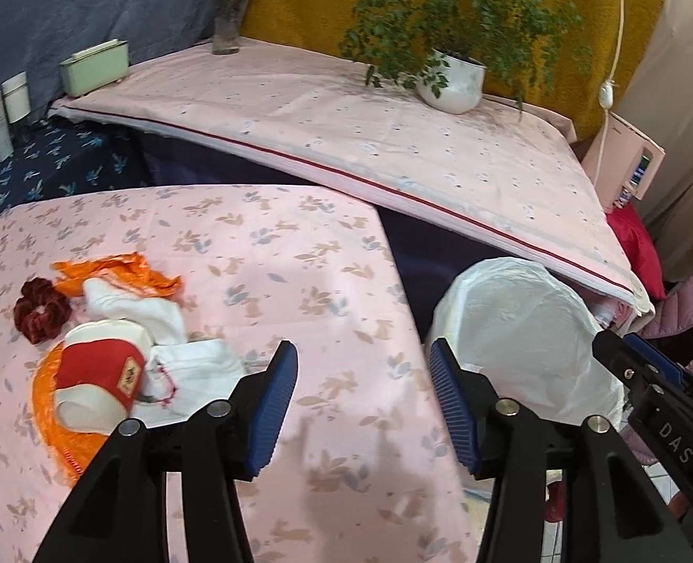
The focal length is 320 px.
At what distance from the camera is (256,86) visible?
59.5 centimetres

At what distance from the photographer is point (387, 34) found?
487 millimetres

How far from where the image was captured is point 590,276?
1.193 ft

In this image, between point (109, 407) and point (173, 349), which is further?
point (173, 349)

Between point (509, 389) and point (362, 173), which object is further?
point (509, 389)

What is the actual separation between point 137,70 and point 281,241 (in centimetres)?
85.1

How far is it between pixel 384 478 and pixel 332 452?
0.044m

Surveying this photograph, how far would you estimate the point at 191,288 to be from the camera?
0.960 ft

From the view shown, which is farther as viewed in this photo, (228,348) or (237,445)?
(228,348)

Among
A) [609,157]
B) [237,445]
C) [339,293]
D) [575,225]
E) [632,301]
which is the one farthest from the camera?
[609,157]

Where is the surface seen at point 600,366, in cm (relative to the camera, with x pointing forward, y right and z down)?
(30.0, 31.4, 11.3)

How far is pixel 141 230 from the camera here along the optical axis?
1.073ft

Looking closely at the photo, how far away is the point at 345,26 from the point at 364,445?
1.092 meters

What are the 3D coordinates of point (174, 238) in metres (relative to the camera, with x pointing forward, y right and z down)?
(0.328, -0.196, -0.046)

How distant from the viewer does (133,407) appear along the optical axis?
18.4 centimetres

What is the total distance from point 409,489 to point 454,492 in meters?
0.037

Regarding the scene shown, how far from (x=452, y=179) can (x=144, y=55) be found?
108.0 centimetres

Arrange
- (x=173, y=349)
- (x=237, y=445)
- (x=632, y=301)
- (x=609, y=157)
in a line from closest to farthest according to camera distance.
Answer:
(x=237, y=445), (x=173, y=349), (x=632, y=301), (x=609, y=157)

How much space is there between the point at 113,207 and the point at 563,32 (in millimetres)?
913

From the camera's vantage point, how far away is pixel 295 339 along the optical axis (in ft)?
0.910

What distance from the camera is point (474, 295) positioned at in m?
0.357

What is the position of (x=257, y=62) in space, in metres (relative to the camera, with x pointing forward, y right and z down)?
(0.753, -0.269, -0.630)

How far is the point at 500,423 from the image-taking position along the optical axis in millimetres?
71
